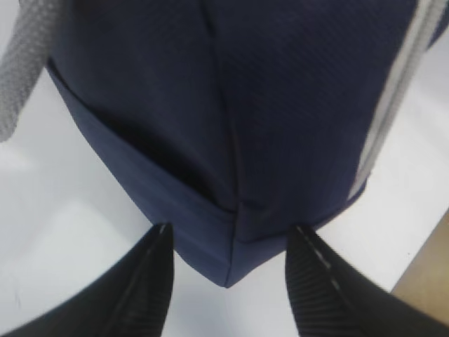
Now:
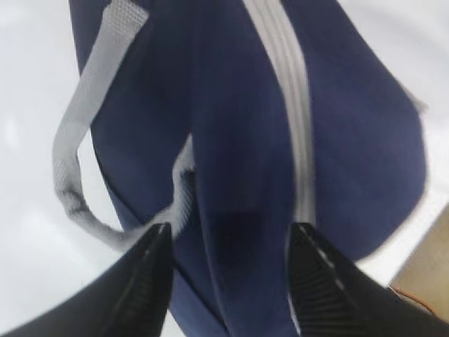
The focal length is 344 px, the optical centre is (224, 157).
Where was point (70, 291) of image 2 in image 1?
[7, 297]
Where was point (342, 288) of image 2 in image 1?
on the gripper
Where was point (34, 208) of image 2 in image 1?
out of view
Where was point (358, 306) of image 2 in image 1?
on the gripper
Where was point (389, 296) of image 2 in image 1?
on the gripper
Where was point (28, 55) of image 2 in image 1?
out of view
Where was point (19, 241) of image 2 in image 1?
out of view
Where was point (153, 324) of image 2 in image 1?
on the gripper
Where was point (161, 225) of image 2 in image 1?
on the gripper
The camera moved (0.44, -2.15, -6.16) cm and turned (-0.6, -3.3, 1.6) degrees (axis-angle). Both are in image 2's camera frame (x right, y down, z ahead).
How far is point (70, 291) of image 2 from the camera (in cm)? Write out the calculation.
Match in image 1: (7, 297)
Lens distortion: small
With the camera's turn undone = (7, 297) rotated by (0.6, 3.3, -1.6) degrees = (38, 294)
Parallax in x = 38 − 70 = -32 px
Pixels from centre = 38 − 224 = -186 px
Depth = (focal length × move right − pixels from centre × move ahead) ÷ parallax = (344 × 0.44 − (-186) × (-6.16)) ÷ (-32) = (151.36 − 1145.76) ÷ (-32) = -994.4 ÷ (-32) = 31.1 cm
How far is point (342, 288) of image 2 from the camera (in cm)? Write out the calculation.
Match in image 1: it moves with the camera, so can't triangulate
Depth by eye ≈ 7.8 cm
